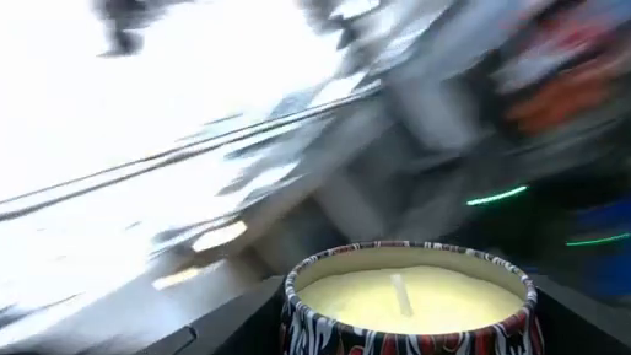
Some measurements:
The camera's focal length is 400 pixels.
the candle side relative to gripper (left/right) - right
